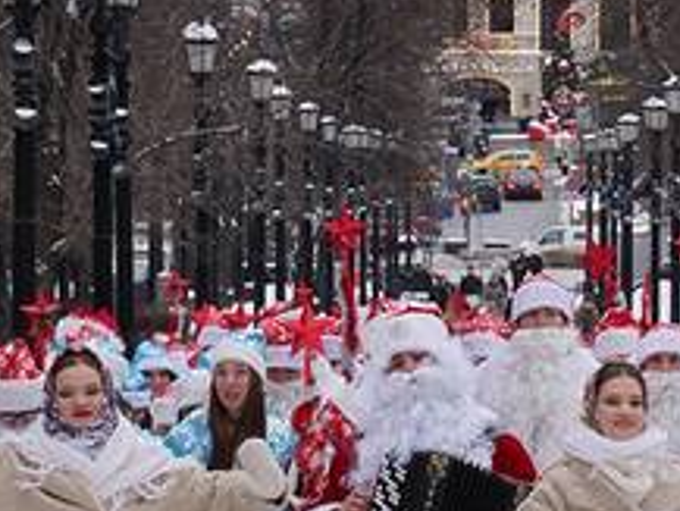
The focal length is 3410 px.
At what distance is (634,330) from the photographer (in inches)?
517

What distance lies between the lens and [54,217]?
44026mm

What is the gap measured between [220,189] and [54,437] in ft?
210

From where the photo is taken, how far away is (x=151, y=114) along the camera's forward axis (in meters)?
56.3

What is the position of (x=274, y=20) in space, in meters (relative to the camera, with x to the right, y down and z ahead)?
(-1.45, -5.21, 76.25)

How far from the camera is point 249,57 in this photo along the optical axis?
71.6m

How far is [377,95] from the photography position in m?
79.7

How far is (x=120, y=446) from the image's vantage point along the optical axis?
383 inches

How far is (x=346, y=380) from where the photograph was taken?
12909mm

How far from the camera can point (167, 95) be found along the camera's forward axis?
59.2m

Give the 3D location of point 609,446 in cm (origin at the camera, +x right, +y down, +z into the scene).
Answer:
(79, 56, 997)

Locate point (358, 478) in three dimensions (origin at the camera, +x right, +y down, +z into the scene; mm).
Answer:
(58, 699, 10711)

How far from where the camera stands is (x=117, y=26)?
3066 centimetres

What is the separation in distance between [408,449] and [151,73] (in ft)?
155
